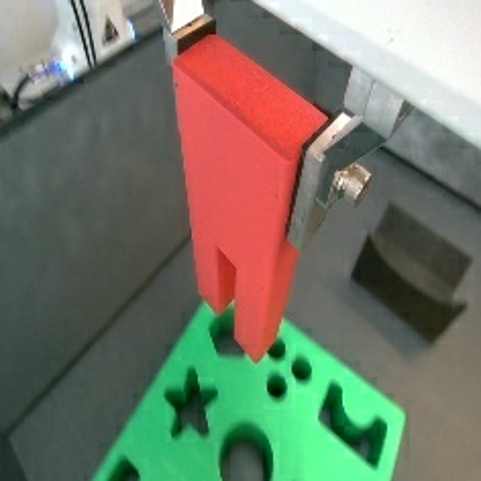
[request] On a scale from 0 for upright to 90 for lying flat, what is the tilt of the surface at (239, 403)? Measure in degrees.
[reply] 90
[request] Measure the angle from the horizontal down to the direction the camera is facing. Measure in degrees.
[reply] 53
